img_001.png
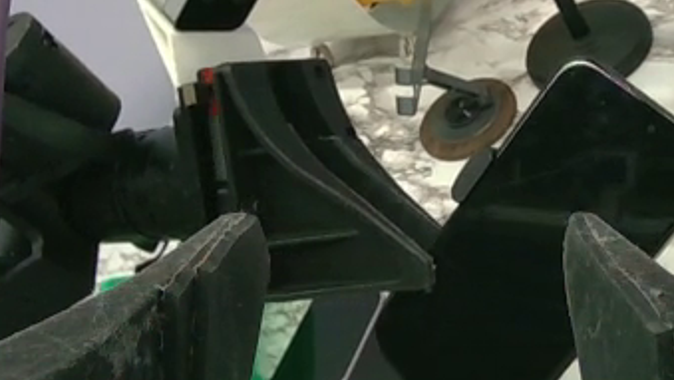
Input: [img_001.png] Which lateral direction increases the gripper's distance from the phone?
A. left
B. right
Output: A.
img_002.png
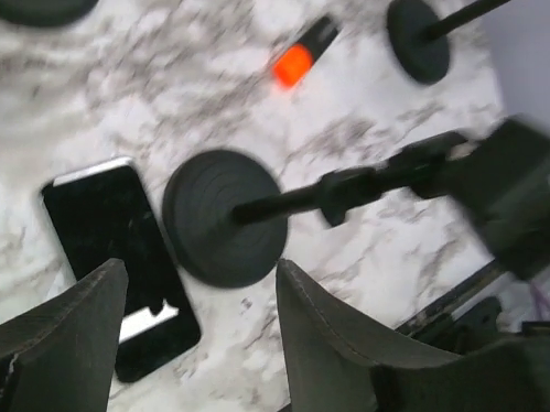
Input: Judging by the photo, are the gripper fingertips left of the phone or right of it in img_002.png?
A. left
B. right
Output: B.
